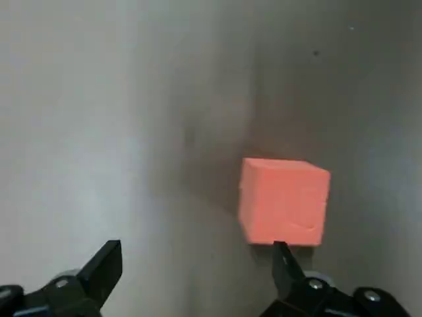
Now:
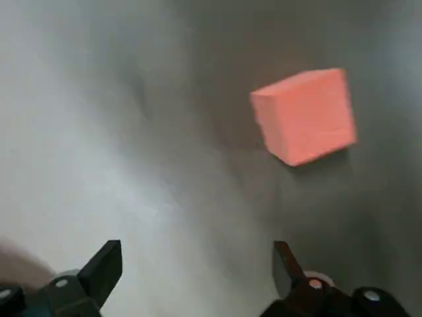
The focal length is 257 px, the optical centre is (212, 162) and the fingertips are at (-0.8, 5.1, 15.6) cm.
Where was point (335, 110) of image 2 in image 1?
[312, 207]
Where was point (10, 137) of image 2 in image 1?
out of view
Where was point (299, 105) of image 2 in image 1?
[279, 188]
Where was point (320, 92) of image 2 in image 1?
[303, 184]
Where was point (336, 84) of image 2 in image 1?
[321, 184]
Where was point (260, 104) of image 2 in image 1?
[248, 171]
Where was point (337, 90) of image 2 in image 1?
[320, 189]
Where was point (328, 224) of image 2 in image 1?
out of view
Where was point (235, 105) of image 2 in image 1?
[225, 162]
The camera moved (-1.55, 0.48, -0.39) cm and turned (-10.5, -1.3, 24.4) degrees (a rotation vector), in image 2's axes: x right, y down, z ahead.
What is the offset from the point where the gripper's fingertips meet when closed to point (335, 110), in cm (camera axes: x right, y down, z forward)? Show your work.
Same point in image 1: (312, 207)
Lens distortion: small
Without the rotation = (312, 207) rotated by (10.5, 1.3, -24.4) degrees = (318, 114)
Disparity in x = 318 - 335 = -17 px
Pixels from centre = 318 - 212 = 106 px
Depth = (focal length × move right - pixels from centre × move ahead) / disparity = (257 × (-1.55) - 106 × (-0.39)) / (-17) = (-398.35 - (-41.34)) / (-17) = -357.01 / (-17) = 21.0 cm
Right of the camera ≈ 10.2 cm
Down from the camera ≈ -4.2 cm
From the fingertips = (right, down, depth) - fingertips = (10.2, -4.2, 21.0) - (-0.8, 5.1, 15.6) = (11.0, -9.3, 5.4) cm
Between the fingers? no
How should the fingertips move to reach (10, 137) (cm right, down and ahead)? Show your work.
Same point in image 1: out of view, so can't triangulate
Depth ≈ 23.9 cm
Right of the camera ≈ -19.0 cm
Down from the camera ≈ -2.3 cm
From the fingertips = (right, down, depth) - fingertips = (-19.0, -2.3, 23.9) - (-0.8, 5.1, 15.6) = (-18.2, -7.4, 8.3) cm
Between the fingers? no
